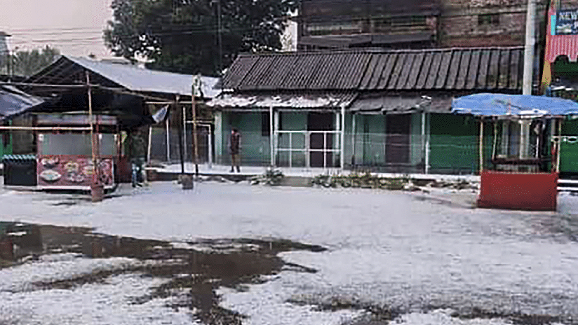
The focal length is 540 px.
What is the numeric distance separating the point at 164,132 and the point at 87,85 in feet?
29.1

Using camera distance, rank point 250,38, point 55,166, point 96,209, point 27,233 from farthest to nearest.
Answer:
point 250,38 > point 55,166 > point 96,209 > point 27,233

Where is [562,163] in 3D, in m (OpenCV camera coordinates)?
(7.98, 0.02, 15.57)

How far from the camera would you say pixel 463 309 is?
543cm

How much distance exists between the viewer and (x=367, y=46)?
98.8ft

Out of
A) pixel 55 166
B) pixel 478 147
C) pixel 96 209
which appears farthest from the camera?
pixel 478 147

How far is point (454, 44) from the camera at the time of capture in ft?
98.4

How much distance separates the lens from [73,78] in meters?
21.5

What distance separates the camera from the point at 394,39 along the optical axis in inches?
1167

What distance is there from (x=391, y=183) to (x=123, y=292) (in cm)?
1008

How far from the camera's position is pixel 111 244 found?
8.38 metres

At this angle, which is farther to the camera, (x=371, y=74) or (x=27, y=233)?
(x=371, y=74)

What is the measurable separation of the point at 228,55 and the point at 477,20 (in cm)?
1647

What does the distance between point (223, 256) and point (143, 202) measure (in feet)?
18.0

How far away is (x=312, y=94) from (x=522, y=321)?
15.4 metres

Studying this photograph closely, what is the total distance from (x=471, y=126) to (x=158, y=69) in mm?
24965

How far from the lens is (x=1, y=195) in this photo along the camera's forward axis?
13663 millimetres

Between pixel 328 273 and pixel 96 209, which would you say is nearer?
pixel 328 273

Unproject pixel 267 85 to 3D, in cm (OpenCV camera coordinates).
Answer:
(-81, -296, 2065)

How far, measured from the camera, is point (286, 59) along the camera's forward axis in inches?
858

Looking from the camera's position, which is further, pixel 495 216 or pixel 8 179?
pixel 8 179

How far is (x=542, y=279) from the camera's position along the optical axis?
639cm

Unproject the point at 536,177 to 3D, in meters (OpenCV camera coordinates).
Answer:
(5.24, 0.31, 11.35)
